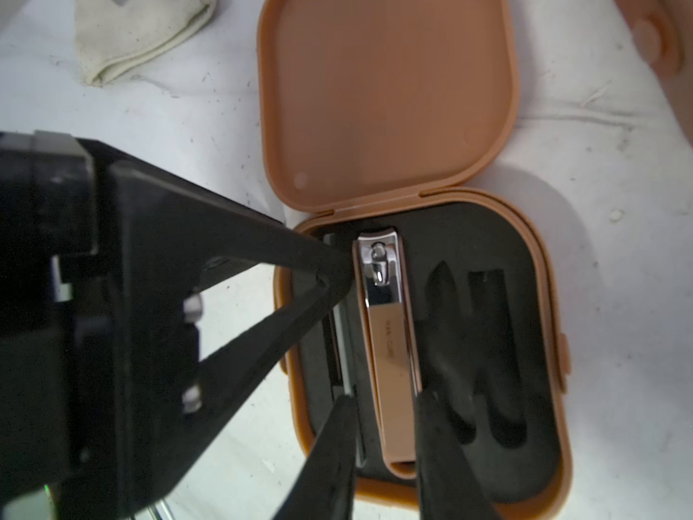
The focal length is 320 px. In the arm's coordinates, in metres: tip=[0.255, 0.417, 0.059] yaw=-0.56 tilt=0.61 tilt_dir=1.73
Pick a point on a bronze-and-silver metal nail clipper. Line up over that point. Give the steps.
Bronze-and-silver metal nail clipper: pixel (391, 342)
Where the gripper would land: (408, 381)
Error right in the picture ~ -0.007 m
Error up in the picture ~ 0.012 m
Picture right, in the arm's axes = (cos(yaw), sin(yaw)) = (cos(-0.56), sin(-0.56)) = (0.847, -0.531)
Picture up, in the arm's axes = (-sin(yaw), cos(yaw)) = (0.531, 0.847)
Move = error right * picture right + error up * picture up = -0.007 * (0.847, -0.531) + 0.012 * (0.531, 0.847) = (0.000, 0.014) m
Target = tip + move = (0.255, 0.417) + (0.000, 0.014) = (0.255, 0.431) m
Length of the move = sqrt(0.000**2 + 0.014**2) = 0.014 m
Lined up to begin with (within 0.02 m)? 0.014 < 0.02, so yes
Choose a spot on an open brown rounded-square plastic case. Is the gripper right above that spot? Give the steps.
Open brown rounded-square plastic case: pixel (552, 297)
Where the gripper would land: (408, 381)
Error right in the picture ~ 0.046 m
Error up in the picture ~ 0.032 m
Picture right, in the arm's axes = (cos(yaw), sin(yaw)) = (cos(-0.56), sin(-0.56)) = (0.847, -0.531)
Picture up, in the arm's axes = (-sin(yaw), cos(yaw)) = (0.531, 0.847)
Move = error right * picture right + error up * picture up = 0.046 * (0.847, -0.531) + 0.032 * (0.531, 0.847) = (0.056, 0.003) m
Target = tip + move = (0.255, 0.417) + (0.056, 0.003) = (0.311, 0.420) m
Length of the move = sqrt(0.056**2 + 0.003**2) = 0.056 m
Lined up (within 0.02 m)? 0.056 >= 0.02, so no
